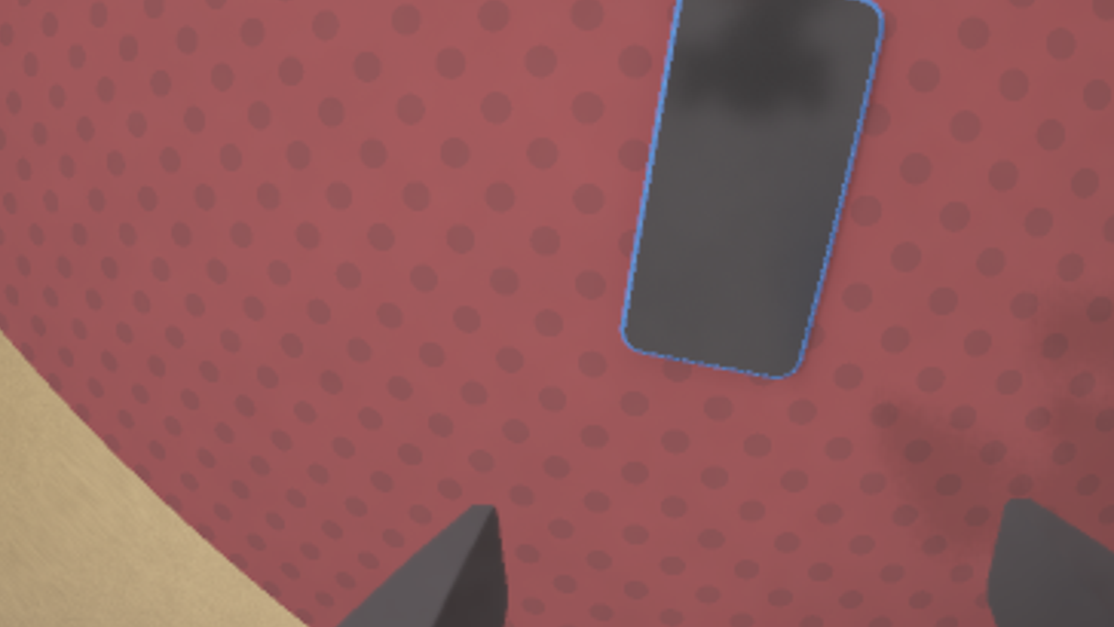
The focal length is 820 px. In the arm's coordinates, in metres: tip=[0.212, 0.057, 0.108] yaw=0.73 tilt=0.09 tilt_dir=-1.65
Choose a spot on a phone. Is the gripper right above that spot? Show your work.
Phone: at (748, 169)
Where the gripper would land: (746, 180)
Gap right in the image ≈ 0.001 m
Gap up in the image ≈ 0.004 m
Image right, in the arm's axes = (cos(yaw), sin(yaw)) = (cos(0.73), sin(0.73)) = (0.745, 0.667)
Image up, in the arm's axes = (-sin(yaw), cos(yaw)) = (-0.667, 0.745)
Move = gap right × image right + gap up × image up = 0.001 × (0.745, 0.667) + 0.004 × (-0.667, 0.745) = (-0.002, 0.004) m
Target = tip + move = (0.212, 0.057) + (-0.002, 0.004) = (0.210, 0.061) m
Distance to move = √((-0.002)² + 0.004²) = 0.004 m
Lined up (within 0.02 m)? 0.004 < 0.02, so yes
